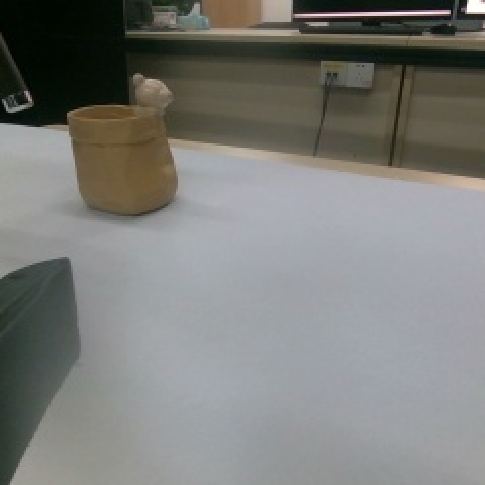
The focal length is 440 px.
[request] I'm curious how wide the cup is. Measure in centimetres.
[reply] Approximately 8 cm.
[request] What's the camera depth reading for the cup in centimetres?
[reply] 33 cm.
